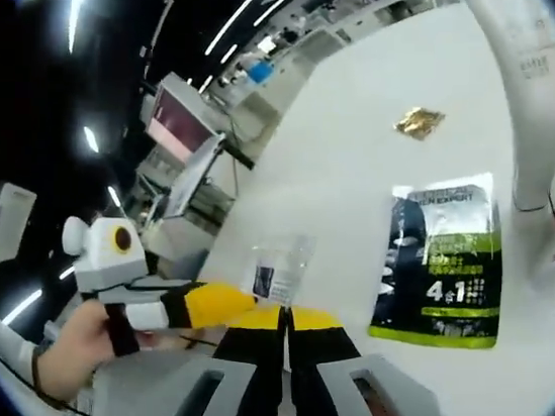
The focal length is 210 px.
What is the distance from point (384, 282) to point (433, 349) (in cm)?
8.2

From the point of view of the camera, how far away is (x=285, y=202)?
39.1cm

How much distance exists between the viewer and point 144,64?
1.128 feet

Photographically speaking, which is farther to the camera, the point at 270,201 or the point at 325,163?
the point at 270,201

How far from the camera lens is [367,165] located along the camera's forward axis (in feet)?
0.931

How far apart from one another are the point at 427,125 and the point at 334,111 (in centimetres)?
27.1

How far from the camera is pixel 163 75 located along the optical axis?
3495 mm

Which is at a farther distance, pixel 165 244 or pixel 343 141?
pixel 165 244

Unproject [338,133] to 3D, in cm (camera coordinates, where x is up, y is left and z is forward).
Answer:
(14.7, -11.8, 39.3)

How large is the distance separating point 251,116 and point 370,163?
348.6cm

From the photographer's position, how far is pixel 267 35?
328.4cm

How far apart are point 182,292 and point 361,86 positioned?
54.8cm

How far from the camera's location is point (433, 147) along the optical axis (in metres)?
0.206

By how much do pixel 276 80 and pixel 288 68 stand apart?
10.51 inches

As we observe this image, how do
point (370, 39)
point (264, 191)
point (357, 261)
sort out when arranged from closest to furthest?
1. point (357, 261)
2. point (264, 191)
3. point (370, 39)

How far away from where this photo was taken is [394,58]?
1.323 feet

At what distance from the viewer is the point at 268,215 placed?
40.9 centimetres

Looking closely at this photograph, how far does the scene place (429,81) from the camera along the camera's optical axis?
10.42 inches

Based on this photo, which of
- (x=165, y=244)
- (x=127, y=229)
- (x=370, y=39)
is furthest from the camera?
(x=165, y=244)

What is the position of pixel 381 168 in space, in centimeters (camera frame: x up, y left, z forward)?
(5.4, -13.8, 25.9)

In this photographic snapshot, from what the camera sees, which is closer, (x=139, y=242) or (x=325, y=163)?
(x=139, y=242)

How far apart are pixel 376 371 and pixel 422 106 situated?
355mm

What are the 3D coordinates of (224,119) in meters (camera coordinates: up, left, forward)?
(1.676, 1.006, 3.743)
